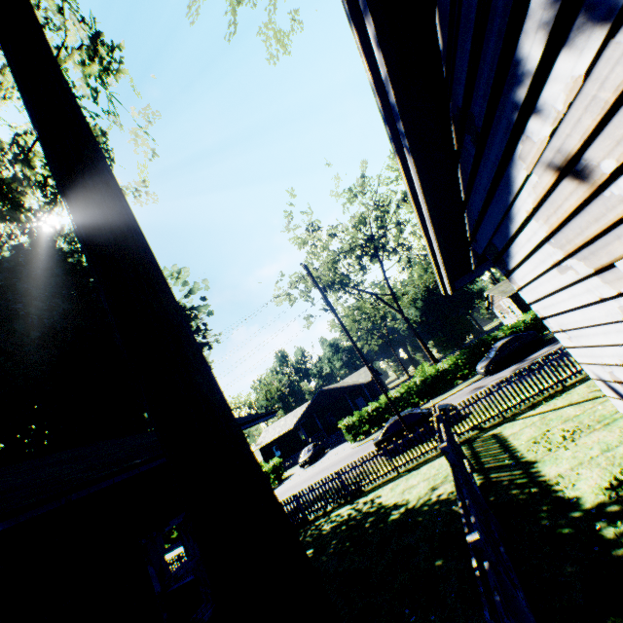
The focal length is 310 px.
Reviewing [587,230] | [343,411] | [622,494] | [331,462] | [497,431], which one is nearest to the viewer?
[587,230]

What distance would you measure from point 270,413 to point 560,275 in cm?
659

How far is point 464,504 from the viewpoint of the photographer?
499 centimetres

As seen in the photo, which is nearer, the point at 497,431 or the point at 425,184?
the point at 425,184

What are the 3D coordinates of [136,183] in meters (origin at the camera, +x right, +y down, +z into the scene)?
(-6.11, -4.48, 10.90)

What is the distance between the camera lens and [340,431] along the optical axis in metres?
38.8

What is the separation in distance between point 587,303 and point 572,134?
175 cm

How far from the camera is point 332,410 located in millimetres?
44875

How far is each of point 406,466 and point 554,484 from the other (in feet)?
25.3

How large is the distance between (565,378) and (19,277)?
21.4 meters

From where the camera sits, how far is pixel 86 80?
8.14 metres

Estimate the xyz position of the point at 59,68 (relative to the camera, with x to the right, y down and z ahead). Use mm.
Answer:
(-3989, -3850, 4938)

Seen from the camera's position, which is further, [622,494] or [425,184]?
[622,494]

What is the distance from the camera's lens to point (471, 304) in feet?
234

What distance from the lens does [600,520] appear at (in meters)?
5.25

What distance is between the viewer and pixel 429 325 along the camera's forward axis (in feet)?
227

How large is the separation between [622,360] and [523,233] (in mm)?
1562

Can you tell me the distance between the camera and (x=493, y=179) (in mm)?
3113

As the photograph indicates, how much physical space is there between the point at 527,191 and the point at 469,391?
22194mm

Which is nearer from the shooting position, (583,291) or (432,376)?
(583,291)

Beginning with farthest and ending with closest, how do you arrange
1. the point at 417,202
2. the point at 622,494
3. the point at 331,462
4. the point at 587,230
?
the point at 331,462 → the point at 622,494 → the point at 417,202 → the point at 587,230

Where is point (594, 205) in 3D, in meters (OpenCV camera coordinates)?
(1.97, -0.74, 2.17)

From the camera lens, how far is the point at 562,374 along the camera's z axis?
13.4m
